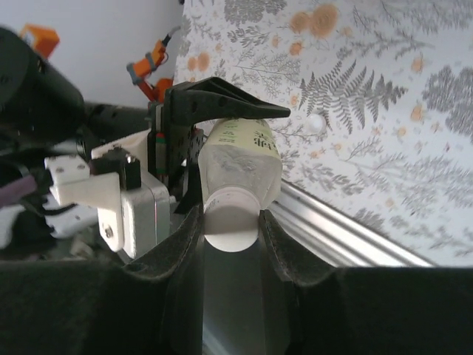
Query: Find: distance between gripper tips and the white cap at pixel 230,225. In mm, please. A rough figure will do. Tell me briefly.
Result: 9 millimetres, roughly.
